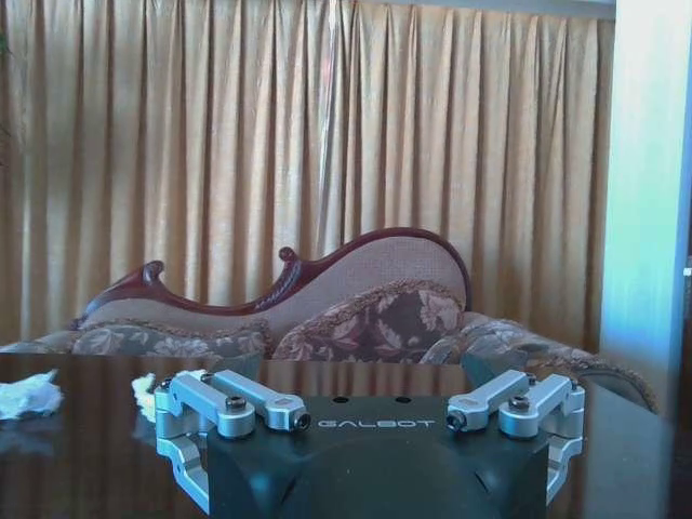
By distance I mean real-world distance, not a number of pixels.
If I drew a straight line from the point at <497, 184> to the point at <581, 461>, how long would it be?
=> 2.26 m
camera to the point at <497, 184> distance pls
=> 2.44 m
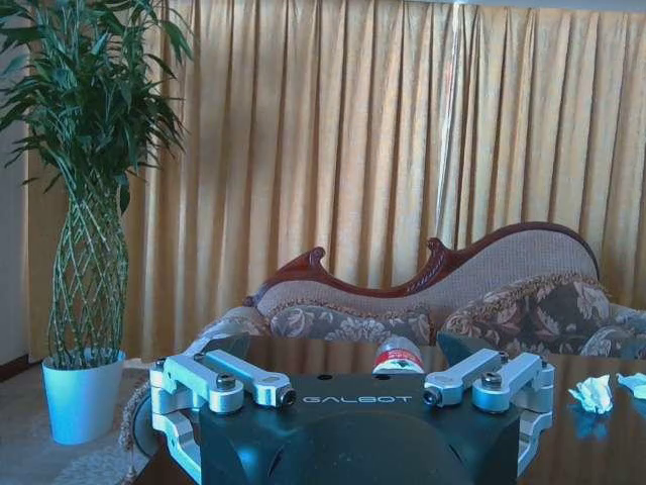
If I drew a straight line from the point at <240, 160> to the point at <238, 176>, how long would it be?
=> 0.10 m
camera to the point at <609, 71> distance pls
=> 2.39 m
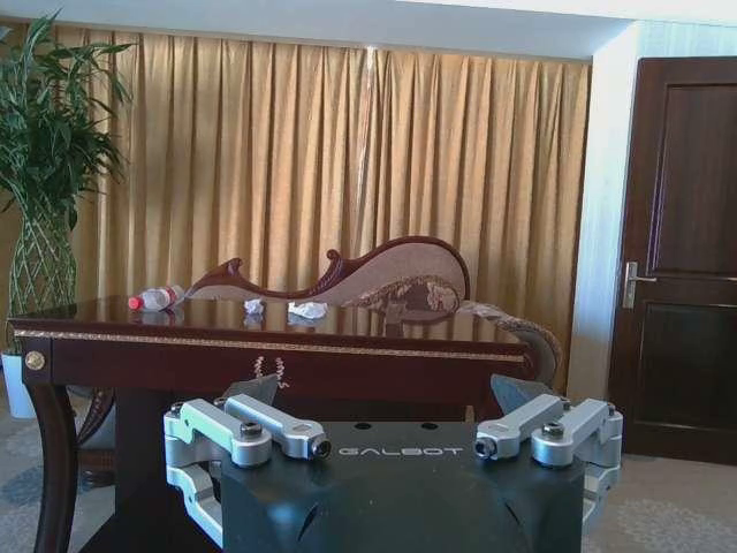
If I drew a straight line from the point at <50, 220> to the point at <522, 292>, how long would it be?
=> 2.96 m
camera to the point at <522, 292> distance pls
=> 3.20 m
